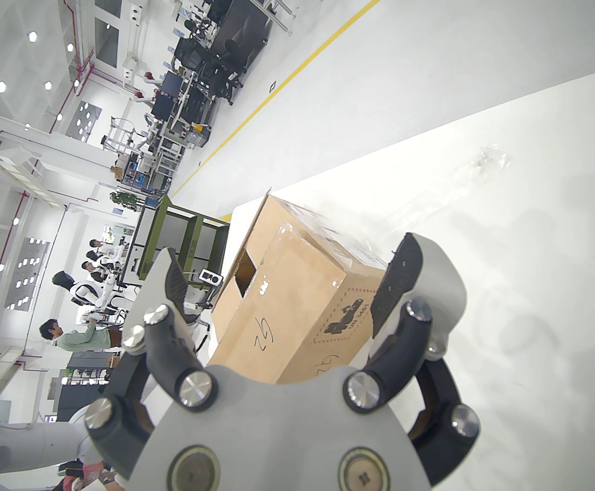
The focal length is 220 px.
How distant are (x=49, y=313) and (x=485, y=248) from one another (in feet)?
23.984

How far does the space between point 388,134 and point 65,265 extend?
7.024 m

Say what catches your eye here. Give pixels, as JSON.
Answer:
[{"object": "cardboard box", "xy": [279, 320]}]

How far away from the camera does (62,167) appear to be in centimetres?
458.0

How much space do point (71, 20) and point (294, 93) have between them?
5447 mm

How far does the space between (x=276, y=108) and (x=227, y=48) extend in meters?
1.655

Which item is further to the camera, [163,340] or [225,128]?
[225,128]

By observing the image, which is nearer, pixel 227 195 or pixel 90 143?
pixel 227 195

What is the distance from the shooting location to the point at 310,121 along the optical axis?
1.745 meters

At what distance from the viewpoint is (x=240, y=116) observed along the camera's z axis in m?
3.048

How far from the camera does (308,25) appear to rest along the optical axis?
7.121 ft

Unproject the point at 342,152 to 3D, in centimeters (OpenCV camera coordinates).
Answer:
(33.3, -52.7, 139.4)

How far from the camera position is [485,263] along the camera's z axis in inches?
10.61

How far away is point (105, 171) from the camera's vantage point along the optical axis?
501.3 centimetres

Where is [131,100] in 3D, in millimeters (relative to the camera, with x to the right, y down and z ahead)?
(-3821, -3268, 5084)

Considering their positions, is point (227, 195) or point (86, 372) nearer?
point (227, 195)

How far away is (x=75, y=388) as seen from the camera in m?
3.963

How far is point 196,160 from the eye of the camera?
14.057 feet
